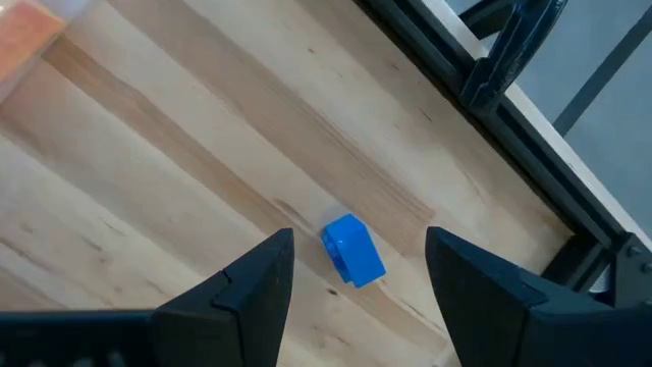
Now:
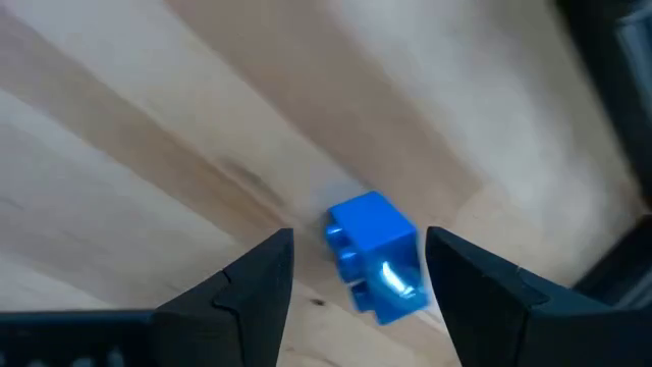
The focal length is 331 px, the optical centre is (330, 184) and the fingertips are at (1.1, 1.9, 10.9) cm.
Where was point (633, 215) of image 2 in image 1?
[562, 236]
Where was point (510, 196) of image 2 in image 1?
[458, 222]
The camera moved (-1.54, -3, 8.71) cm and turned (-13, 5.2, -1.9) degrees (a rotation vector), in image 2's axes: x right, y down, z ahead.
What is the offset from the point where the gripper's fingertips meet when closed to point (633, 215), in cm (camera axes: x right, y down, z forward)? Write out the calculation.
Same point in image 1: (562, 236)
Lens distortion: small
Corrected for the turn = (562, 236) rotated by (13, -5.2, 1.9) degrees = (517, 166)
Shift in x = 517 - 633 = -116 px
Pixels from centre = 517 - 330 = 187 px
Depth = (focal length × move right - pixels from centre × move ahead) / shift = (331 × (-1.54) - 187 × 8.71) / (-116) = (-509.74 - 1628.77) / (-116) = -2138.51 / (-116) = 18.4 cm
Right of the camera ≈ 17.0 cm
Down from the camera ≈ 1.7 cm
Offset = (right, down, depth) - fingertips = (17.0, 1.7, 18.4) - (1.1, 1.9, 10.9) = (15.9, -0.2, 7.5) cm
Is that point where the fingertips would close? no
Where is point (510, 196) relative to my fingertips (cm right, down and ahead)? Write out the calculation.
Same point in image 1: (458, 222)
Lens distortion: small
Corrected for the turn = (458, 222) rotated by (13, -5.2, 1.9) degrees = (424, 150)
Shift in x = 424 - 510 = -86 px
Pixels from centre = 424 - 330 = 94 px
Depth = (focal length × move right - pixels from centre × move ahead) / shift = (331 × (-1.54) - 94 × 8.71) / (-86) = (-509.74 - 818.74) / (-86) = -1328.48 / (-86) = 15.4 cm
Right of the camera = (x - centre x) × depth / focal length = (510 - 330) × 15.4 / 331 = 8.4 cm
Down from the camera = (y - centre y) × depth / focal length = (196 - 184) × 15.4 / 331 = 0.6 cm
Offset = (right, down, depth) - fingertips = (8.4, 0.6, 15.4) - (1.1, 1.9, 10.9) = (7.3, -1.3, 4.5) cm
Is that point where the fingertips would close? no
